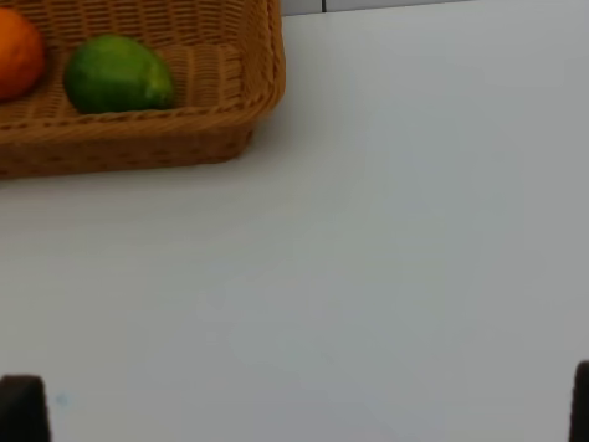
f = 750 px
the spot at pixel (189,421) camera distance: 42.3 centimeters
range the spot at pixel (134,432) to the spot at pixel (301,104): 30.1 centimeters
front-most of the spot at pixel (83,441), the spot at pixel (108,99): The spot at pixel (83,441)
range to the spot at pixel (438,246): 50.3 centimeters
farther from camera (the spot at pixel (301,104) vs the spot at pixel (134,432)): The spot at pixel (301,104)
